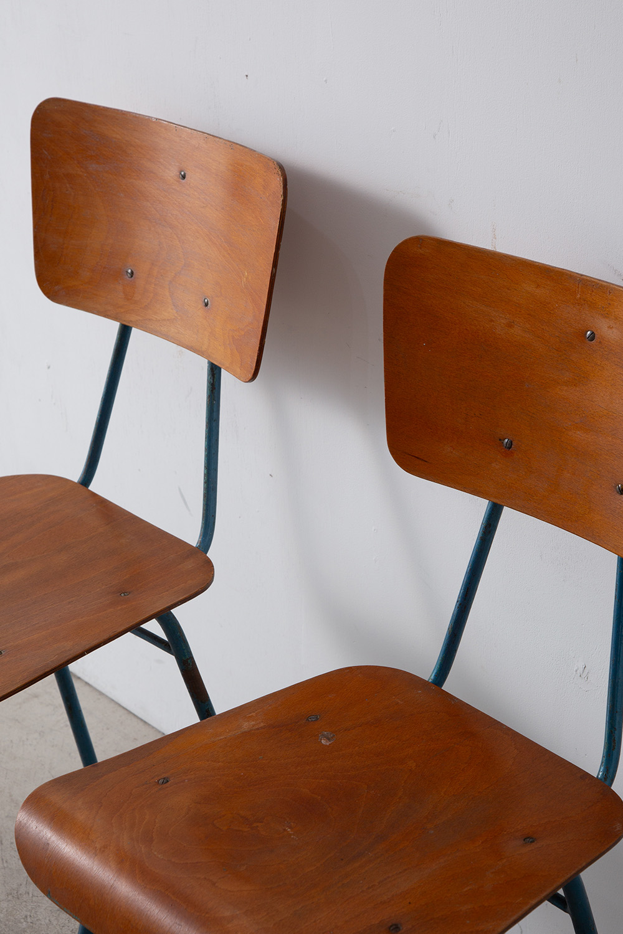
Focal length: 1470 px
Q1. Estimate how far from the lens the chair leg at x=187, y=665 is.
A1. Roughly 4.6 ft

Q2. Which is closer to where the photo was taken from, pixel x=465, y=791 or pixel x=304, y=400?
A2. Pixel x=465, y=791

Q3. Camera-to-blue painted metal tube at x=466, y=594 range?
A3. Roughly 4.3 ft

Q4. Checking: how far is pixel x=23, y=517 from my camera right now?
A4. Roughly 4.9 ft

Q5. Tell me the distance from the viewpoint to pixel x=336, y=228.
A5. Roughly 4.6 ft

